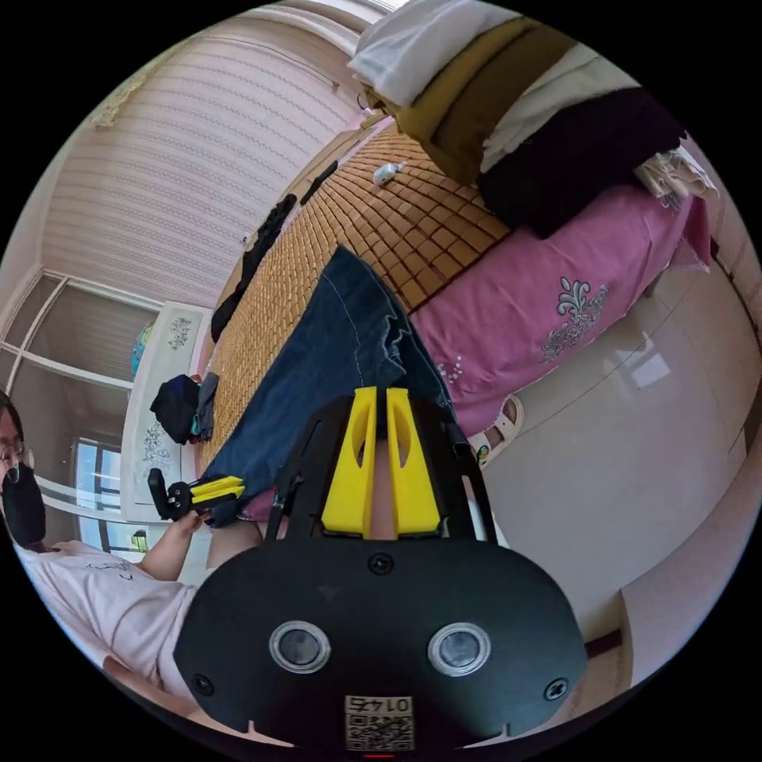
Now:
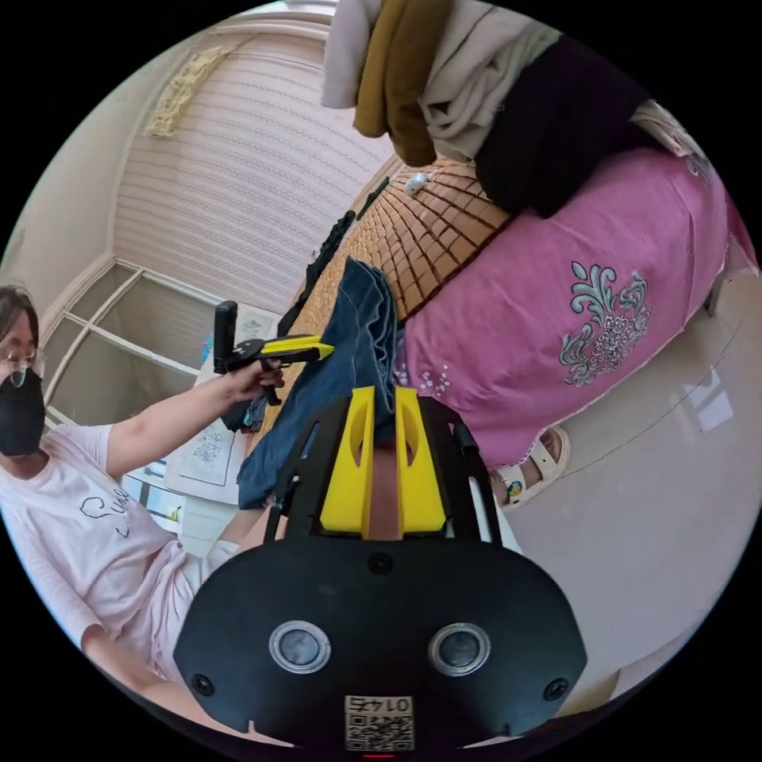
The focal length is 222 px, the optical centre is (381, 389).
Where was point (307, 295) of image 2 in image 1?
[246, 285]
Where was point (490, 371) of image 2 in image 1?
[497, 359]
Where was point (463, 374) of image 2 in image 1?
[474, 363]
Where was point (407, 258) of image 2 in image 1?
[393, 252]
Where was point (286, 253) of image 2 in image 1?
[216, 242]
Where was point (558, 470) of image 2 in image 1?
[516, 430]
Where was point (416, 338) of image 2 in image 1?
[427, 332]
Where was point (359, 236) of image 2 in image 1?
[310, 222]
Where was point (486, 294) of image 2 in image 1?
[494, 297]
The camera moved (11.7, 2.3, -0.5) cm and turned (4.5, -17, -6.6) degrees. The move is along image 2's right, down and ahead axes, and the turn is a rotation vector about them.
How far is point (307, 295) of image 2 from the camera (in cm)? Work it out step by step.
In image 1: (246, 285)
Lens distortion: too large to triangulate
Estimated depth: about 143.1 cm
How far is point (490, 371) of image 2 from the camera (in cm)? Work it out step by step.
In image 1: (497, 359)
Lens distortion: too large to triangulate
Estimated depth: about 23.0 cm
